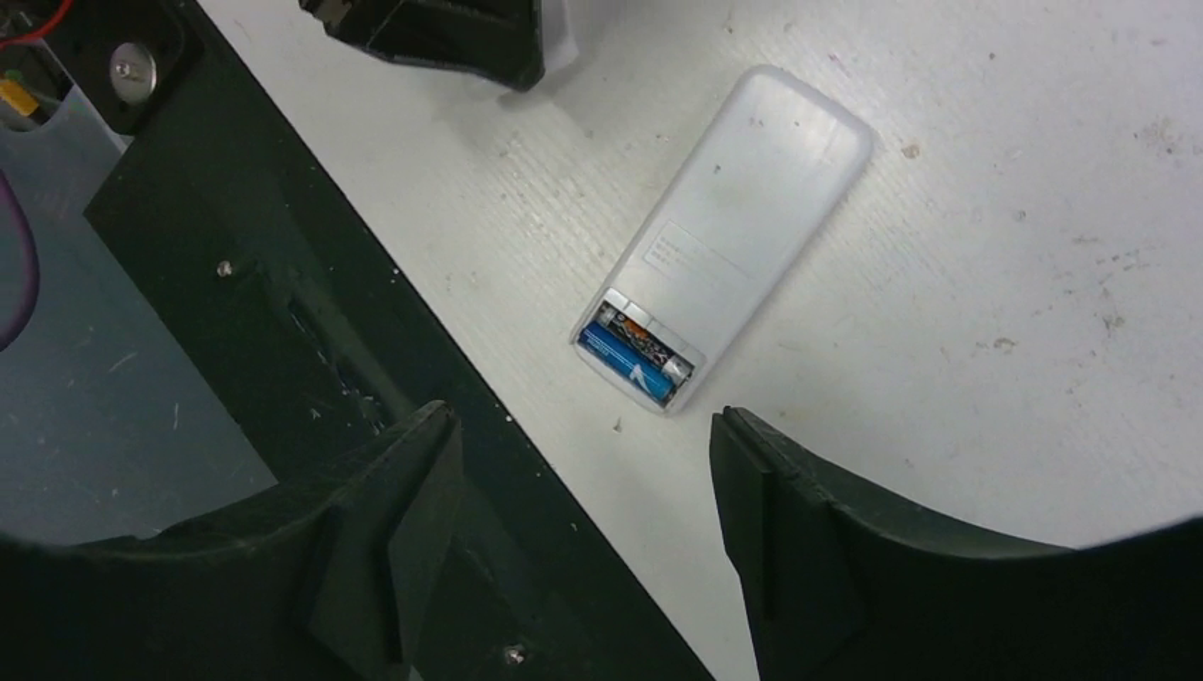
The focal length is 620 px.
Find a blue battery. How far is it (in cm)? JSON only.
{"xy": [616, 353], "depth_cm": 25.1}
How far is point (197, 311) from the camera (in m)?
0.324
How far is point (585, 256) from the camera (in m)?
0.262
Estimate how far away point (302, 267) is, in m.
0.303
